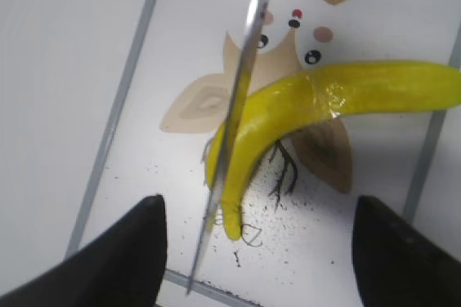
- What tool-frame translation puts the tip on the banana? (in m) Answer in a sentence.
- Relative to the gripper's fingertips, the banana is positioned 0.042 meters right, 0.002 meters up and 0.135 meters forward.
